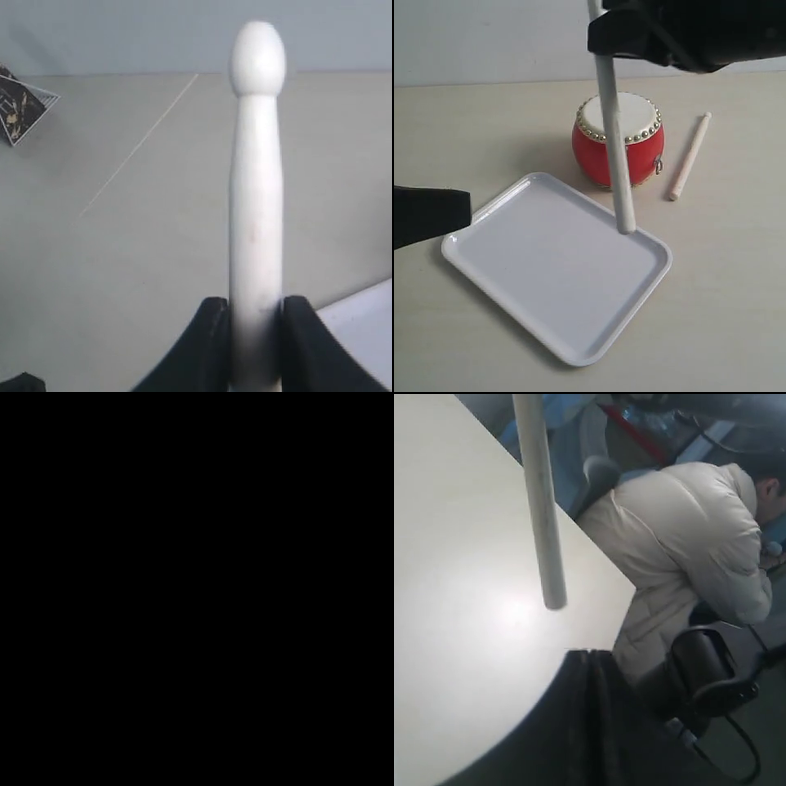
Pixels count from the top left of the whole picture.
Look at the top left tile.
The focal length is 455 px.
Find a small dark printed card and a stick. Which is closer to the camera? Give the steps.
Small dark printed card: pixel (7, 106), depth: about 120.3 cm
Stick: pixel (257, 186), depth: about 11.0 cm
Compare the depths: 11.0 < 120.3
Closer: stick
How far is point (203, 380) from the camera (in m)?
0.078
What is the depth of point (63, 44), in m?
1.213
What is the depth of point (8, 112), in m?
1.207
